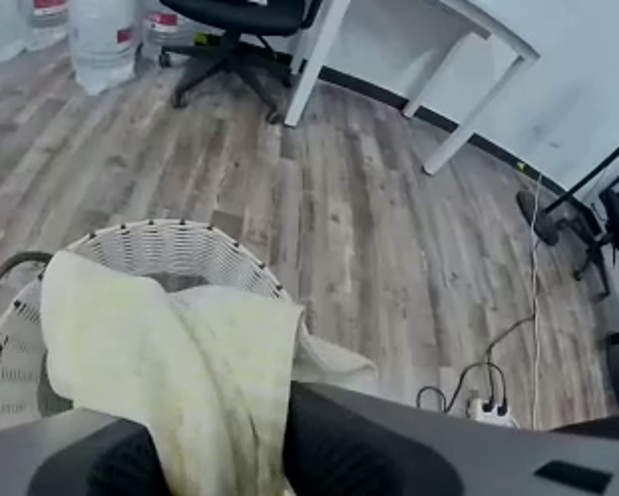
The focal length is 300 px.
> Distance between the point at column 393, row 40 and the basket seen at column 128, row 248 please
Roughly 1.84 m.
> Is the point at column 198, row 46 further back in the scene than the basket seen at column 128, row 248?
Yes.
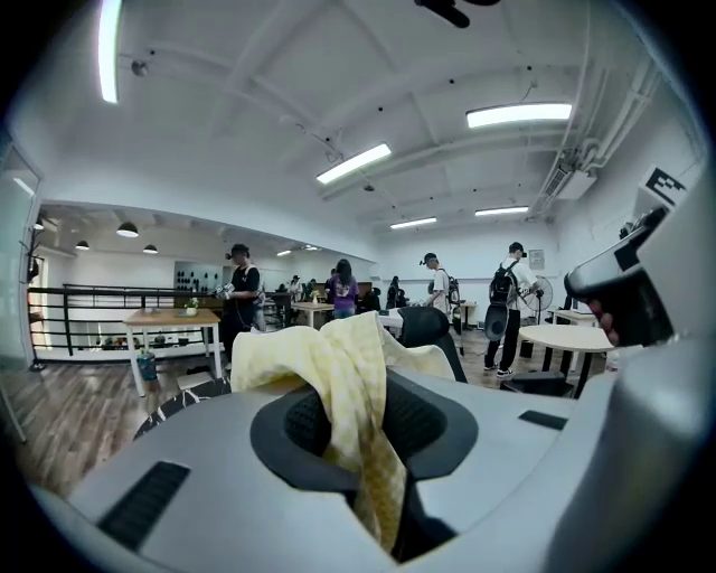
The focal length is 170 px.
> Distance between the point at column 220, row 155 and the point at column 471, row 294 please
Roughly 7.43 m.
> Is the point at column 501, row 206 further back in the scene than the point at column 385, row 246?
No.
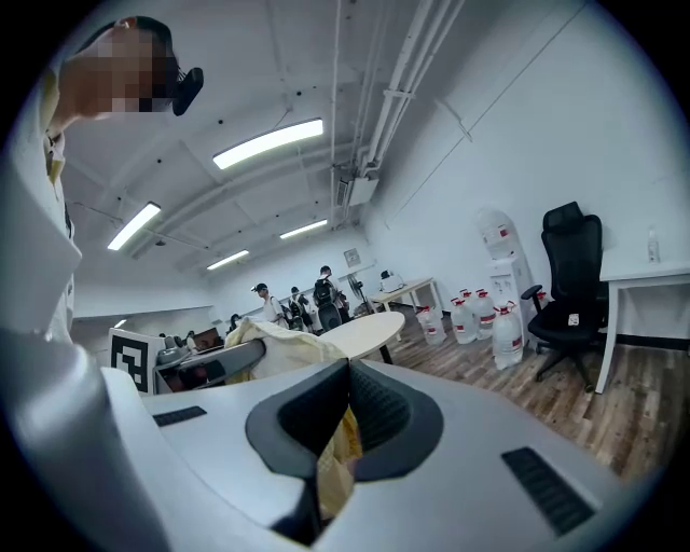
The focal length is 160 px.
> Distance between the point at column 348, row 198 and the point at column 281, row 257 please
Roughly 3.31 m.
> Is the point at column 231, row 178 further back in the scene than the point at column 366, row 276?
No.
